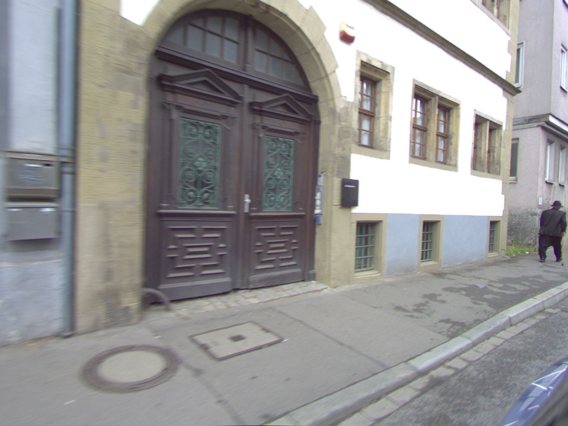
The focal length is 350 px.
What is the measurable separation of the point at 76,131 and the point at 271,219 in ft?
9.06

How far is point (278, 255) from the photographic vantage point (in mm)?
5221

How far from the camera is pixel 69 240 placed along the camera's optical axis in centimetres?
313

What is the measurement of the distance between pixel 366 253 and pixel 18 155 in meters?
5.36

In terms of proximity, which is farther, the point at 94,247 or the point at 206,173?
the point at 206,173

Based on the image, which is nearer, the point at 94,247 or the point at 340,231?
the point at 94,247

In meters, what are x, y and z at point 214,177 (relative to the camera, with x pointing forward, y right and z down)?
(4.44, -0.89, -0.44)

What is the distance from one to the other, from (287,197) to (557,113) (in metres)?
12.0

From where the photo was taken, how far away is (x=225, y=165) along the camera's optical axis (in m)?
4.53

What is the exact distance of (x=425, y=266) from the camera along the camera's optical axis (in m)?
7.48

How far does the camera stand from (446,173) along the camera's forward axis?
7.92 meters

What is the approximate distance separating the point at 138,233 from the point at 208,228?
41.3 inches

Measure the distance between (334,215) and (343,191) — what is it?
40 centimetres

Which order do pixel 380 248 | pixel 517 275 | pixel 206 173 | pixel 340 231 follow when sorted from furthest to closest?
pixel 517 275, pixel 380 248, pixel 340 231, pixel 206 173

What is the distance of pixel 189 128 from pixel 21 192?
192 centimetres

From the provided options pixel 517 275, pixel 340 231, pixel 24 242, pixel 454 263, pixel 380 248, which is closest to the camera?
pixel 24 242

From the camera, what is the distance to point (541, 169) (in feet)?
40.7

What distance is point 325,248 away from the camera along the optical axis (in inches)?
221

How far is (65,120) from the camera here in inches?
121

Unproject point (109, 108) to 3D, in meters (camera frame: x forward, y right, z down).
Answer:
(3.28, -1.69, -0.97)

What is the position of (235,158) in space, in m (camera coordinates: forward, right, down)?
(4.66, -0.65, -0.70)

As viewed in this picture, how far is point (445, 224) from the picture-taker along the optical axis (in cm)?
800

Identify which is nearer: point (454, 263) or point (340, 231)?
point (340, 231)
